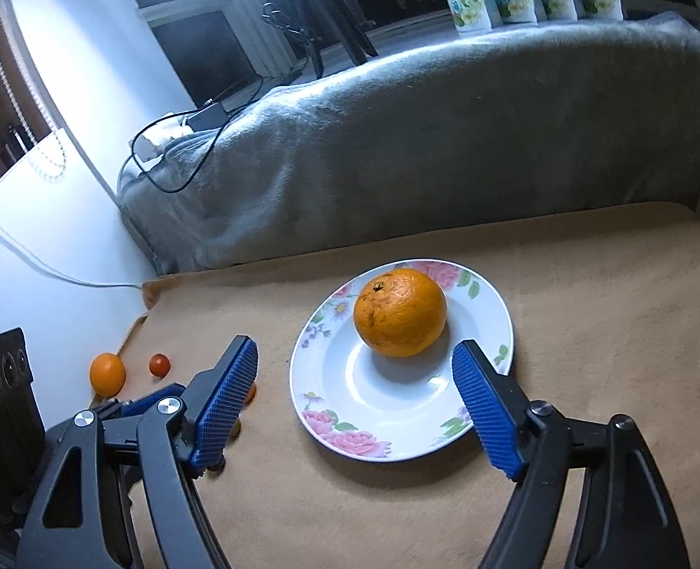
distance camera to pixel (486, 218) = 29 cm.
